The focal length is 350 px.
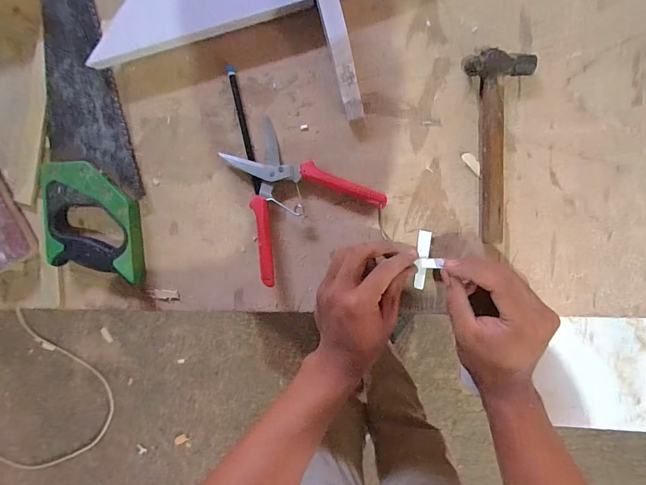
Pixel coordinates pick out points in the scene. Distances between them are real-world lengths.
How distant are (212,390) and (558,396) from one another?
117.1 centimetres

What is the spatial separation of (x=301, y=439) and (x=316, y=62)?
0.386 m

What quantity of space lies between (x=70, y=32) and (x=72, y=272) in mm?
280

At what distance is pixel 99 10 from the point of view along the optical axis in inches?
15.75

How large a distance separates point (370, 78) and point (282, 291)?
9.96 inches

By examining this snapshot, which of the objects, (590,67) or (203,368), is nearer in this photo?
(590,67)

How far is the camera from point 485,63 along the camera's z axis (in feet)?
1.110

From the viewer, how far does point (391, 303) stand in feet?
1.155

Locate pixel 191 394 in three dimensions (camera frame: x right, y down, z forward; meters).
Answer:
(-0.487, 0.564, 1.291)

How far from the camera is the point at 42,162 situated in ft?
1.380

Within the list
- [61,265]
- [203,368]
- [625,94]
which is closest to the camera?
[625,94]

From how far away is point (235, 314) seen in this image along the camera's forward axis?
3.927ft

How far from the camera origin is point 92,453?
1339 mm

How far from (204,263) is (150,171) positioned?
12.5 centimetres

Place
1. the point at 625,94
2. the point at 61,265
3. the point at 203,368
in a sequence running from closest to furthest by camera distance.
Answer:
1. the point at 625,94
2. the point at 61,265
3. the point at 203,368

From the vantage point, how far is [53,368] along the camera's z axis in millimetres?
1367

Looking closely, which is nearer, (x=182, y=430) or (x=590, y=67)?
(x=590, y=67)

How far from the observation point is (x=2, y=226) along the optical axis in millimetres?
427

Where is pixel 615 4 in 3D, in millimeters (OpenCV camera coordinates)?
(279, -227, 333)

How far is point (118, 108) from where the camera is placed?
40.8 centimetres

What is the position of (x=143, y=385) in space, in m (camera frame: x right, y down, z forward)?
(-0.673, 0.537, 1.306)

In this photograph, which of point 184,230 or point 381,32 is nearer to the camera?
point 381,32

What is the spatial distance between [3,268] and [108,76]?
271 mm
